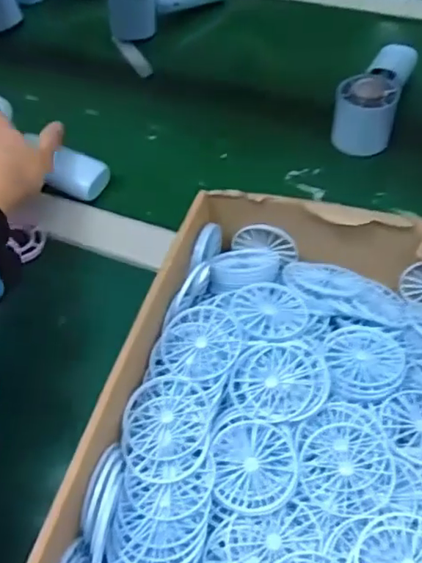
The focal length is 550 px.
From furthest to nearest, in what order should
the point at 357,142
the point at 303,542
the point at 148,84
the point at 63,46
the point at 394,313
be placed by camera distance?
the point at 63,46
the point at 148,84
the point at 357,142
the point at 394,313
the point at 303,542

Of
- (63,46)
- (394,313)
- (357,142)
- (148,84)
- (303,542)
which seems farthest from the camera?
(63,46)

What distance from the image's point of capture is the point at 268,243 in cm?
41.1

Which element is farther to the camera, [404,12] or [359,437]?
[404,12]

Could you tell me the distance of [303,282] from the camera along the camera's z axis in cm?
38.1

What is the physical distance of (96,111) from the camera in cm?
58.8

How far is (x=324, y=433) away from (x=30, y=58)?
0.58 meters

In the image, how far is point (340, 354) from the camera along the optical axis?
360mm

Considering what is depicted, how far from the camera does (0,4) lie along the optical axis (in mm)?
692

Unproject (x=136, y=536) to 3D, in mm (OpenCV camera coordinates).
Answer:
(-40, 136, 292)

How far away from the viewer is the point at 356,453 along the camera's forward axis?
31.1 centimetres

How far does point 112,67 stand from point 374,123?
313mm

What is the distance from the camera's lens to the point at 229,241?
16.72 inches

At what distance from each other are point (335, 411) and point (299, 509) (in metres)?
0.06

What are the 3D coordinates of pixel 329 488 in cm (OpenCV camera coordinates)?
(6.6, 11.5, 30.5)

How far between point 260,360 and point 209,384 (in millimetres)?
36

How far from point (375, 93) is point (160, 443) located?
36.3 centimetres

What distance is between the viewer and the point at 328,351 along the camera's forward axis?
1.191 feet

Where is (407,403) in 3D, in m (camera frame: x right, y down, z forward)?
(0.121, 0.075, 0.339)

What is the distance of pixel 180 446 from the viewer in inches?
12.39

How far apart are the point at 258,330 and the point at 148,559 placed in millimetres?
148

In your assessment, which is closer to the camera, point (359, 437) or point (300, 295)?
point (359, 437)

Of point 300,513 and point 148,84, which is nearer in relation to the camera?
point 300,513
